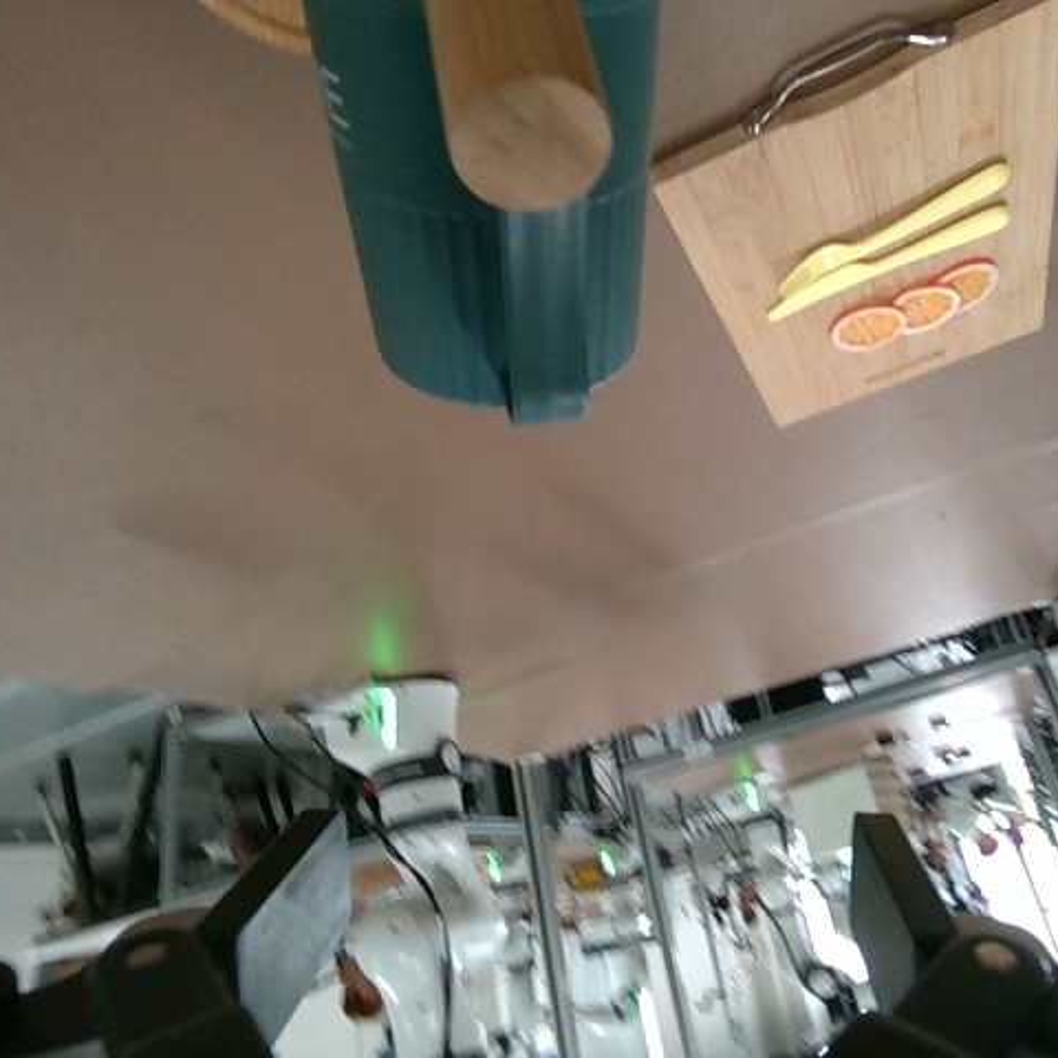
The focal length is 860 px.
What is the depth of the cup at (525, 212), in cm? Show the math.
Physical size ~ 5.7 cm
Edges: (347, 212), (644, 212)
Size in pixels = 644 - 347 = 297 px
Distance = focal length * physical size / size in pixels = 860 * 5.7 / 297 = 16.5 cm
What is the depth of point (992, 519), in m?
1.166
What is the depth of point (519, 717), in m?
1.535
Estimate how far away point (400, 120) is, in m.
0.142
